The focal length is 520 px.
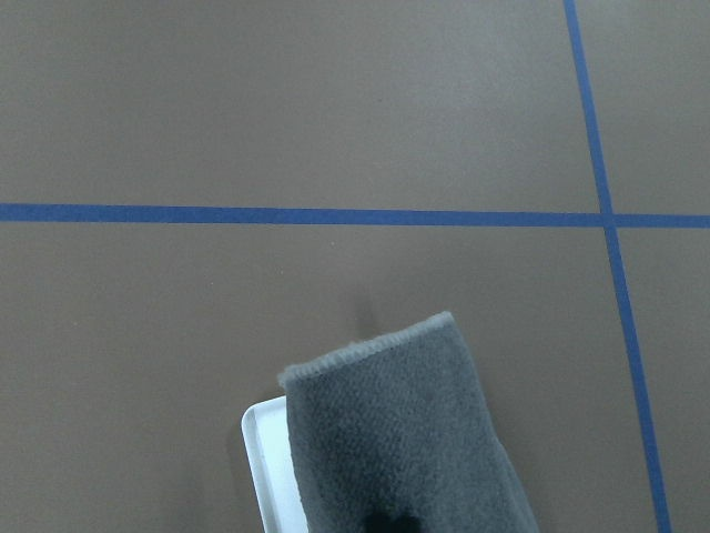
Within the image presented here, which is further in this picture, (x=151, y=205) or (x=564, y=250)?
(x=564, y=250)

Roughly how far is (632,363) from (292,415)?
0.26 m

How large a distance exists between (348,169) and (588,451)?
23.3 cm

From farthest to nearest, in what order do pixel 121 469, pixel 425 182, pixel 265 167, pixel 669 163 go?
1. pixel 669 163
2. pixel 425 182
3. pixel 265 167
4. pixel 121 469

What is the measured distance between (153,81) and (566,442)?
0.34 meters

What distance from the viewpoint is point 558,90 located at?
38.5cm

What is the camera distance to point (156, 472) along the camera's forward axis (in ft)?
0.87

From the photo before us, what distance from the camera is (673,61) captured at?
0.42 metres

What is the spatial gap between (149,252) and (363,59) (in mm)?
191

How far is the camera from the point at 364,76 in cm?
34.9

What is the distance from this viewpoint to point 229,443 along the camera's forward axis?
0.28 meters

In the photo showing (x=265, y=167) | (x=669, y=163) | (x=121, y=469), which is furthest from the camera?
(x=669, y=163)

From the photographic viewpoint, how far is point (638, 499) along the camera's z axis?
324mm

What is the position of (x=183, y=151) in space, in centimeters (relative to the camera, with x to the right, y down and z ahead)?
(-10.3, -7.0, 30.8)

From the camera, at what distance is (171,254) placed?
29.3 centimetres

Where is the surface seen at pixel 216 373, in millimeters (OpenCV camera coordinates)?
(-76, 57, 284)

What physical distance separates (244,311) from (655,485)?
0.28 meters

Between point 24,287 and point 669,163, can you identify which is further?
point 669,163

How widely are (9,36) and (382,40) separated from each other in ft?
0.76

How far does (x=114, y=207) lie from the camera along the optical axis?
29.2 cm

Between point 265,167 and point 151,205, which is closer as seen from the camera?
point 151,205

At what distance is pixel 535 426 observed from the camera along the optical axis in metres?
0.32

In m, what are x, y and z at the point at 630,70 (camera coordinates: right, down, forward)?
(0.218, -0.157, 0.407)
